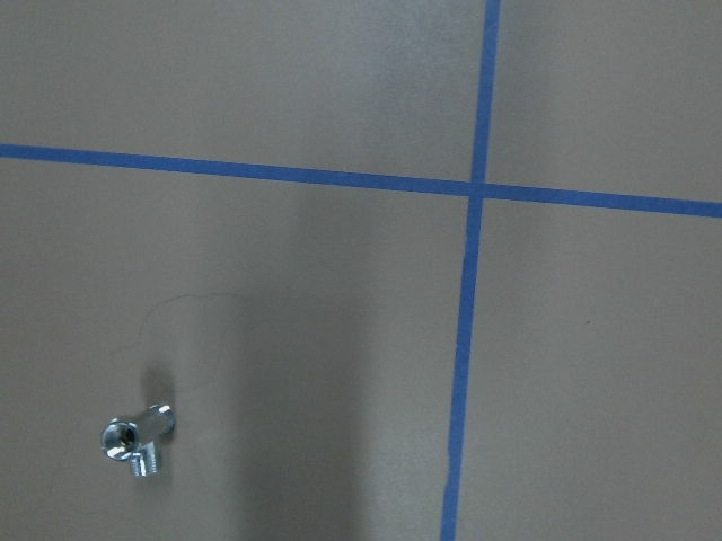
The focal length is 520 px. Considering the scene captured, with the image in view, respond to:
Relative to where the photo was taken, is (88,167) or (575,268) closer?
(575,268)

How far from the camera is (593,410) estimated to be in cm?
35.2

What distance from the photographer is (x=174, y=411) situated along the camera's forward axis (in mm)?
373

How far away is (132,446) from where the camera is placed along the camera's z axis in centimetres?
32.0

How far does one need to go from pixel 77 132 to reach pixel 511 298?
1.108ft

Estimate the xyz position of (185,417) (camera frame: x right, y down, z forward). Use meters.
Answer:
(-0.126, 0.107, 0.372)

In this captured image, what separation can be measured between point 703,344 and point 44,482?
18.65 inches

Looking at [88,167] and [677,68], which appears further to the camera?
[88,167]

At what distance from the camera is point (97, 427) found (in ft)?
1.235

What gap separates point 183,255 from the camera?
1.235 feet

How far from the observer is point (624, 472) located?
0.349 meters

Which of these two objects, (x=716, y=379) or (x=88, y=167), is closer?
(x=716, y=379)

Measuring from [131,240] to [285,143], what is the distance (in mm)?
133

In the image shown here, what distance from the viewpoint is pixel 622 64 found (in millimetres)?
358

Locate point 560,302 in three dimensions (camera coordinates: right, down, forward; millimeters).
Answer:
(136, 23, 356)

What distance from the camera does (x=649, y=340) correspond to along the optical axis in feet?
1.152

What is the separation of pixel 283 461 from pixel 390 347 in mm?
110

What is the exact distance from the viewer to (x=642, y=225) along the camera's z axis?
35.4cm

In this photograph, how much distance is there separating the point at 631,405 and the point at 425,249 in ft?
0.569

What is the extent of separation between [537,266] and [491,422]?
11.2 cm

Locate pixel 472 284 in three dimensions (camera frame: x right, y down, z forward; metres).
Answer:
(0.077, 0.011, 0.361)
